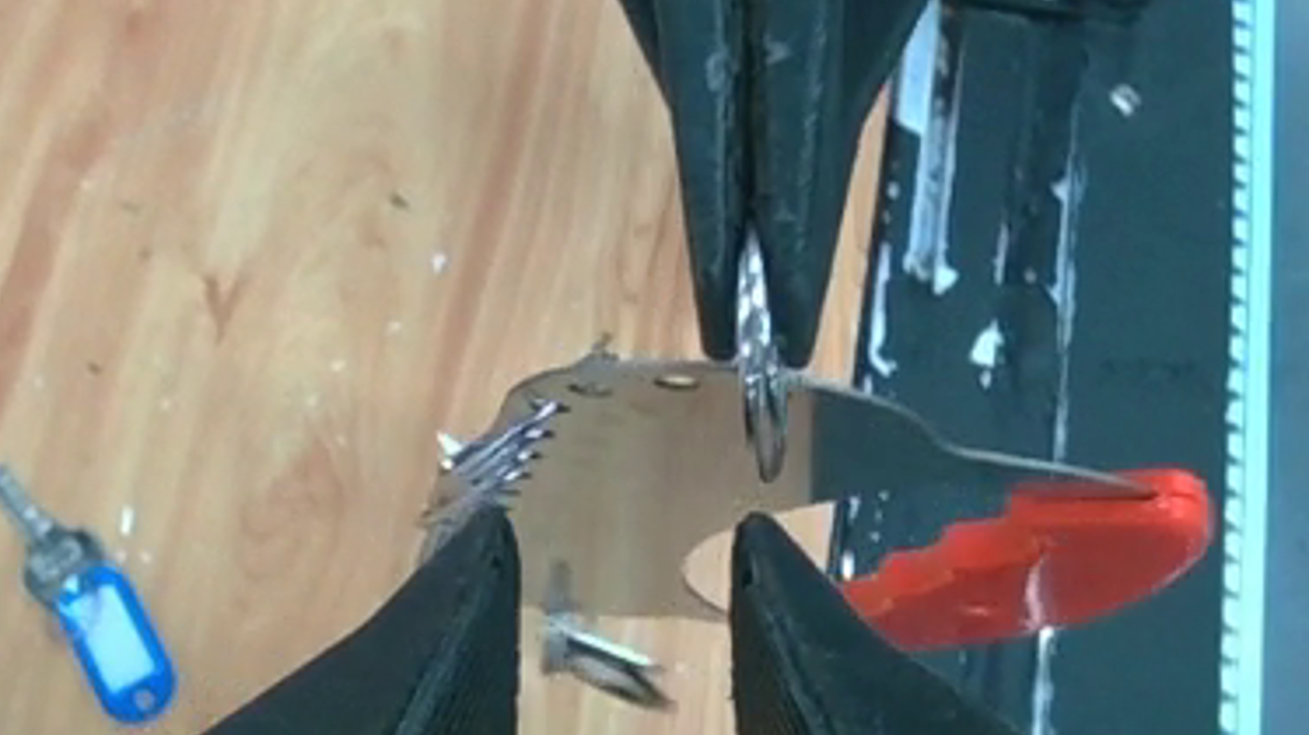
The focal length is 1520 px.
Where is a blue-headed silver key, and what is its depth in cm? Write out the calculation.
Location: (82, 586)
Opposite edges: (1, 466), (159, 710)
Size in the image = √((159 - 1)² + (710 - 466)²) = 291 px
Actual size ≈ 9.0 cm
Distance from the camera = focal length × actual size / size in the image = 1520 × 9.0 / 291 = 47.0 cm
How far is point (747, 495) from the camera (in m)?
0.15
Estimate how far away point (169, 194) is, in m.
0.50
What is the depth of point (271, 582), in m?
0.45
